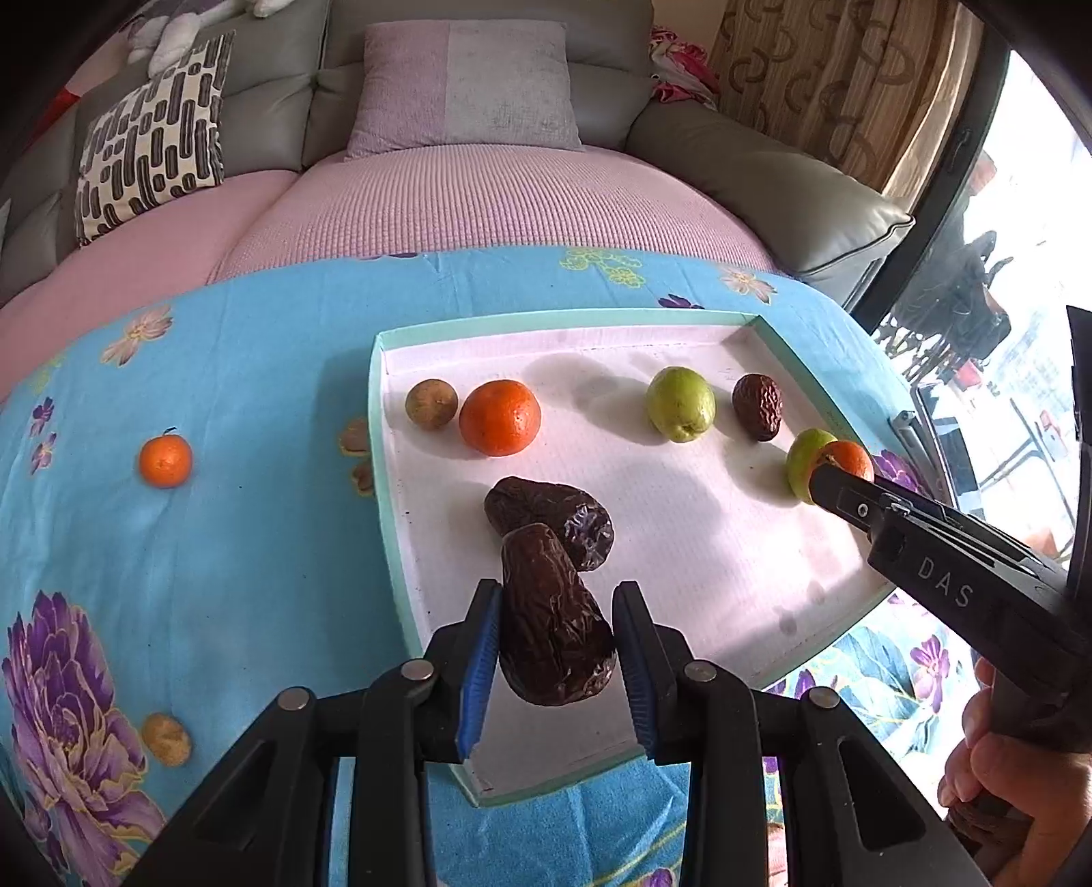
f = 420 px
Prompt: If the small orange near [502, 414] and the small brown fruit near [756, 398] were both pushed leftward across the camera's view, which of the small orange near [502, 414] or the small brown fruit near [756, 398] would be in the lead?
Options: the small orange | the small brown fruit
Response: the small orange

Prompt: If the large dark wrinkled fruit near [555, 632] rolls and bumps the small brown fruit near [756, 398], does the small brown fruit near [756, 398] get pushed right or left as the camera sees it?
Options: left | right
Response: right

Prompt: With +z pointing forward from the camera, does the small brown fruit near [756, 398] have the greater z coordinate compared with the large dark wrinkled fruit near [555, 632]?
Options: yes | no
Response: yes

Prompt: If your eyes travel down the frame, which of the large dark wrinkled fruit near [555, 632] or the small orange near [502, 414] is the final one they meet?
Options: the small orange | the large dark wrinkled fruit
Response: the large dark wrinkled fruit

